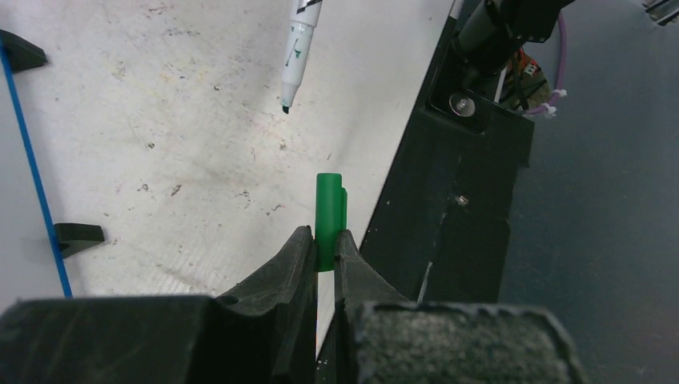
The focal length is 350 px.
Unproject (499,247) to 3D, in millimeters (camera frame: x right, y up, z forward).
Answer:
(153, -49, 326)

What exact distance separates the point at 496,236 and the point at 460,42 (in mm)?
212

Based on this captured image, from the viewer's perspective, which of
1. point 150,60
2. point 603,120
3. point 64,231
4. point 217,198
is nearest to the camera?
point 64,231

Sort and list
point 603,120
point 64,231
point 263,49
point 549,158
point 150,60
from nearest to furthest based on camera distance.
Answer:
point 64,231 → point 150,60 → point 263,49 → point 549,158 → point 603,120

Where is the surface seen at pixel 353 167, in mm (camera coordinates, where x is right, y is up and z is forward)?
(15, 26, 320)

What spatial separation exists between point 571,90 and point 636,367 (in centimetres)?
30.7

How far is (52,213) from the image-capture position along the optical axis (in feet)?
0.825

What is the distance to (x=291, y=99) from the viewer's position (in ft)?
0.427

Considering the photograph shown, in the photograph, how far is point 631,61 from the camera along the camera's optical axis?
470 millimetres

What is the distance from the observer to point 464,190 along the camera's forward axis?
0.338 meters

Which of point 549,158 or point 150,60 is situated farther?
point 549,158

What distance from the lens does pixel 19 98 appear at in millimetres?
272

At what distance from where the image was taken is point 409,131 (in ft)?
1.138

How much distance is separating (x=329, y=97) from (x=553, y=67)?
11.90 inches

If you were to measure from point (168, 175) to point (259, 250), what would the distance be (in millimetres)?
96

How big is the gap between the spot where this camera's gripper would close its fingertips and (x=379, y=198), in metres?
0.173

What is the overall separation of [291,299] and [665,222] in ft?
1.616

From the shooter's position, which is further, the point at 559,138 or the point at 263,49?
the point at 559,138

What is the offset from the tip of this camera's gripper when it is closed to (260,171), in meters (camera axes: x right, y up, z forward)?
(-0.061, 0.038, 0.149)

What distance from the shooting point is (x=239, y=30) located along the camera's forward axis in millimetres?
340

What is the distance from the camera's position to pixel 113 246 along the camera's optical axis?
9.98 inches

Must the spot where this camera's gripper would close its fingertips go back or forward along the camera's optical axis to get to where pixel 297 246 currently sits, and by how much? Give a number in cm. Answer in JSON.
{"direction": "back", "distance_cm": 3.4}

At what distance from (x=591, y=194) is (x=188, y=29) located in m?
0.451

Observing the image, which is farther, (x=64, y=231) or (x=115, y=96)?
(x=115, y=96)

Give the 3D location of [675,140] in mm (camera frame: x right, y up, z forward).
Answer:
(429, 71, 435)

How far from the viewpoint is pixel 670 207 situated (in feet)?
1.298

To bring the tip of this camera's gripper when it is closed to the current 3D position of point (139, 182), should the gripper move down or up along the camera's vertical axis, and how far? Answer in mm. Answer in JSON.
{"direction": "up", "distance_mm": 28}
